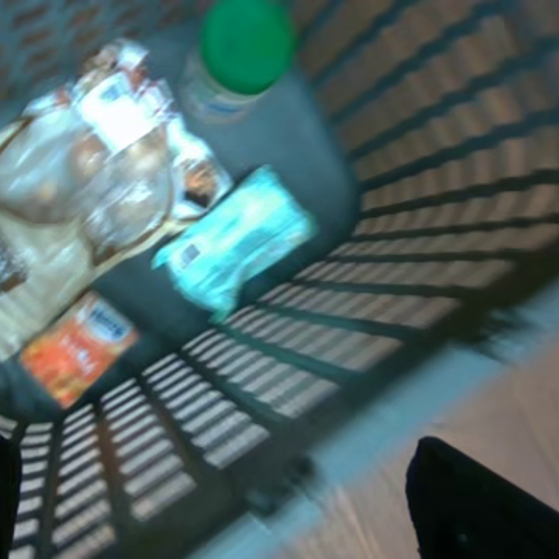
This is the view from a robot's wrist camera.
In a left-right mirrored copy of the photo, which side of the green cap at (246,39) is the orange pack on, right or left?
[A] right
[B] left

[A] right

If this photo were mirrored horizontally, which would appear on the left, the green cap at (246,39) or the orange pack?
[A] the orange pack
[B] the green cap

[B] the green cap

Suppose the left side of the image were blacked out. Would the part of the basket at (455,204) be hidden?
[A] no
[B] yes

[A] no

